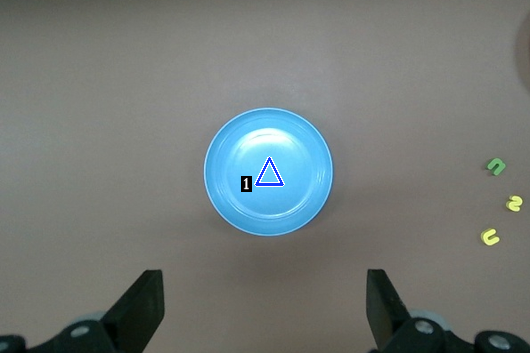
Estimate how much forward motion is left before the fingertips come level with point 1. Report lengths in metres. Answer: approximately 0.383 m
